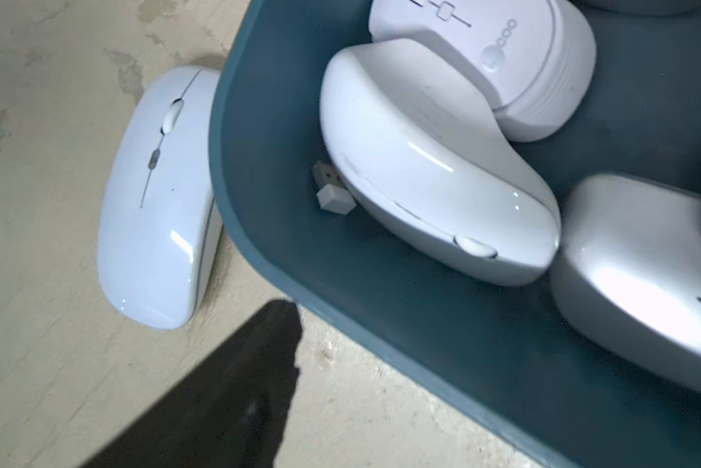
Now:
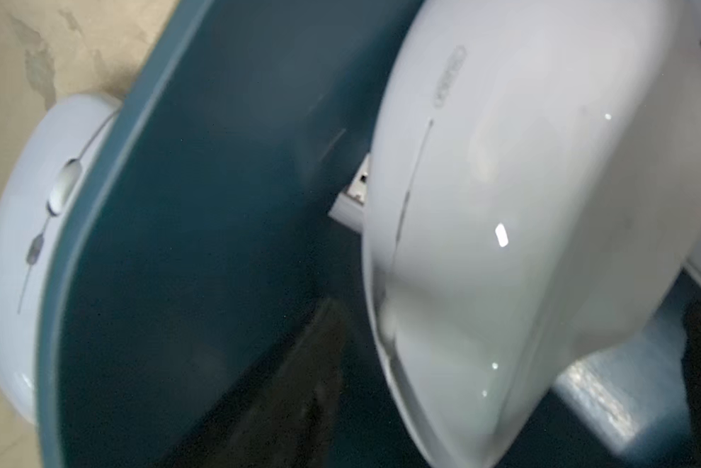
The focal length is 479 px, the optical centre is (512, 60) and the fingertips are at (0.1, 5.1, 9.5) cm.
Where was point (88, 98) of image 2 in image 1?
[181, 66]
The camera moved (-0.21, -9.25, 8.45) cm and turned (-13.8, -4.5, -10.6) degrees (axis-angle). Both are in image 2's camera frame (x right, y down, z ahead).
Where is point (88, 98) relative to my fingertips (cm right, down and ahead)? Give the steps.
Match in image 1: (181, 66)
Lens distortion: small
With the camera's turn undone = (181, 66) rotated by (13.8, 4.5, 10.6) degrees = (237, -106)
Shift in y = -106 - 98 = -204 px
Pixels from centre = -106 - 60 = -166 px
Depth = (focal length * move down - pixels from centre * move ahead) / shift = (479 * (-9.25) - (-166) * 8.45) / (-204) = (-4430.75 - (-1402.7)) / (-204) = -3028.05 / (-204) = 14.8 cm
Right of the camera = (x - centre x) * depth / focal length = (88 - 512) * 14.8 / 479 = -13.1 cm
Down from the camera = (y - centre y) * depth / focal length = (98 - 60) * 14.8 / 479 = 1.2 cm
From the fingertips = (right, down, depth) - fingertips = (-13.1, 1.2, 14.8) - (0.1, 5.1, 9.5) = (-13.2, -3.9, 5.3) cm
Between the fingers? no
